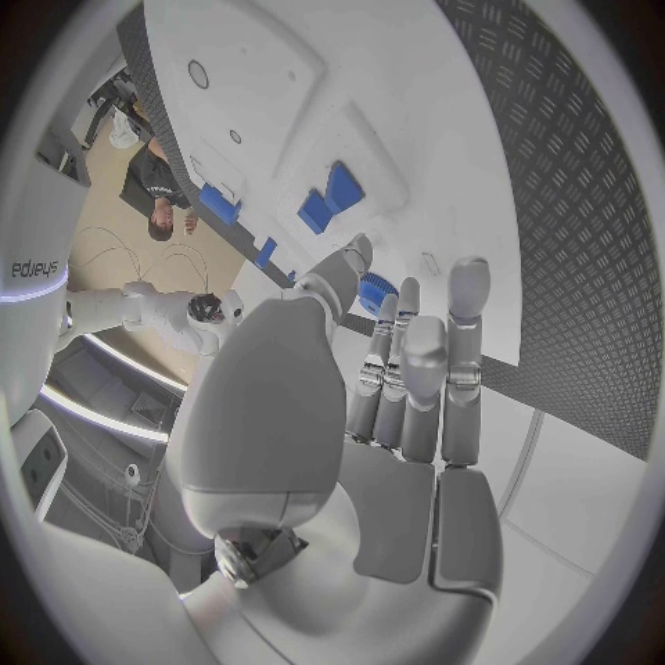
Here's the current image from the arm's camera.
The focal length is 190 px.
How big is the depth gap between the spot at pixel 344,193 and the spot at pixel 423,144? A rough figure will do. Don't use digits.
thirty-one millimetres
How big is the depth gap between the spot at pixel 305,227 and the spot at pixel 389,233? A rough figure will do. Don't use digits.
sixty-three millimetres
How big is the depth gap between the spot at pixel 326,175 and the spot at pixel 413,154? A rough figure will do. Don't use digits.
thirty-two millimetres
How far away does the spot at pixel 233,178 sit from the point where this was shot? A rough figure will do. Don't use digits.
one hundred sixty millimetres
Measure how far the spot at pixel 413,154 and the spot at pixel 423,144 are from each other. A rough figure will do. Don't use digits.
seven millimetres
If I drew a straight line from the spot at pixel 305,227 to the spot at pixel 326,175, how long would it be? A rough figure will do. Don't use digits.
ninety millimetres
